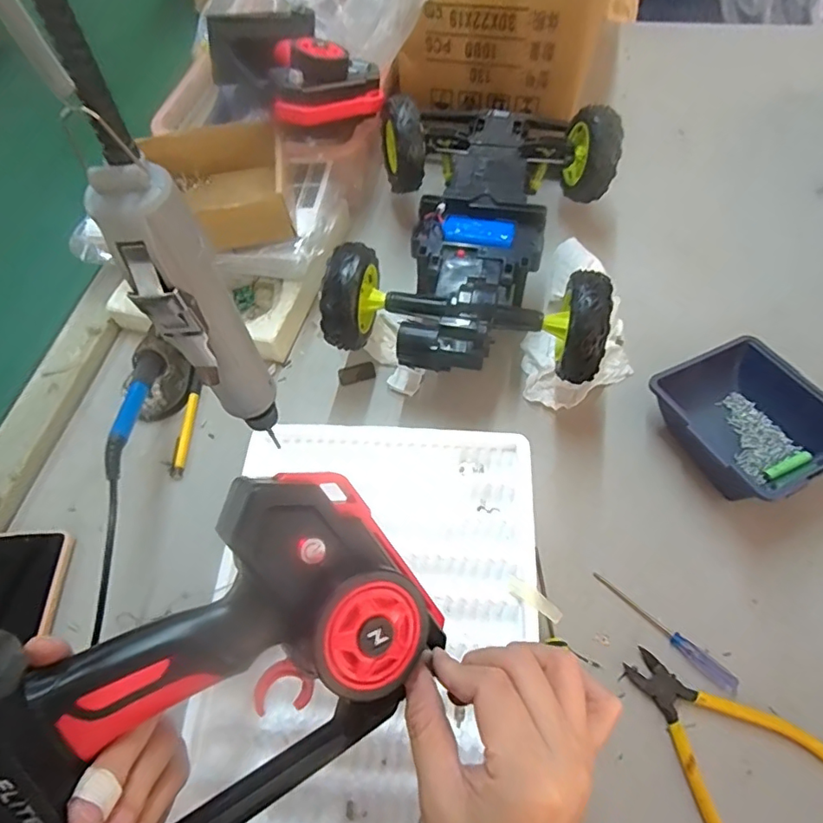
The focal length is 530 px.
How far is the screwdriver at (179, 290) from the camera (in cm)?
26.8
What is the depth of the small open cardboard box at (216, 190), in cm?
55.3
